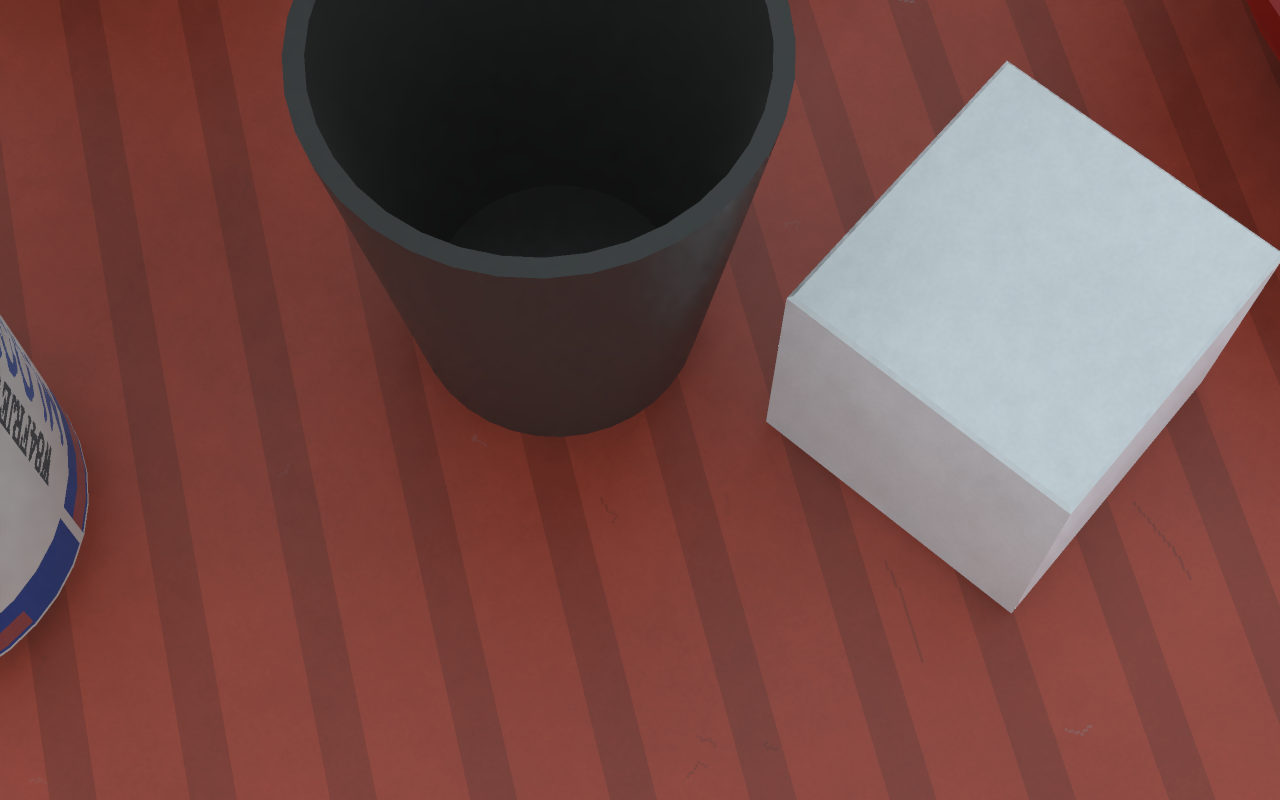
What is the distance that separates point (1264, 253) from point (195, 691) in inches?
6.97

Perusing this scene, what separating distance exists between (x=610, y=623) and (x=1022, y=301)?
0.084 metres

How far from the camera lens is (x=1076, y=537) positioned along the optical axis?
0.331m

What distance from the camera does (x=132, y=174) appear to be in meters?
0.356

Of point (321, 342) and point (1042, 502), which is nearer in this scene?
point (1042, 502)

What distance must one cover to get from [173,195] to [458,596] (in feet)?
0.295

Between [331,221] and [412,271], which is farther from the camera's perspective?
[331,221]

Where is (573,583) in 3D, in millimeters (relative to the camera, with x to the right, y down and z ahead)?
(-11, 30, 327)

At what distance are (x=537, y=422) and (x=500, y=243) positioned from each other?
0.118 feet

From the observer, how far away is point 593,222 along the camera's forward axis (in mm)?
348

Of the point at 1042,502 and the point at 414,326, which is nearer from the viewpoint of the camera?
the point at 1042,502

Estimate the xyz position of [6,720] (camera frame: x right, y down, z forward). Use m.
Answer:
(-0.100, 0.050, 0.318)

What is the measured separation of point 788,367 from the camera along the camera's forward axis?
12.33 inches

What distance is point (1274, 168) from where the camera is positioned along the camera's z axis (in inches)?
14.08

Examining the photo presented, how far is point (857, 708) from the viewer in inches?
12.57

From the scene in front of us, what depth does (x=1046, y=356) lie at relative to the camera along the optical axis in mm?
290

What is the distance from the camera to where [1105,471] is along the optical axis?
28.4cm

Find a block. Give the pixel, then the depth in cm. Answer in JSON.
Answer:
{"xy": [1010, 331], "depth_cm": 29.1}
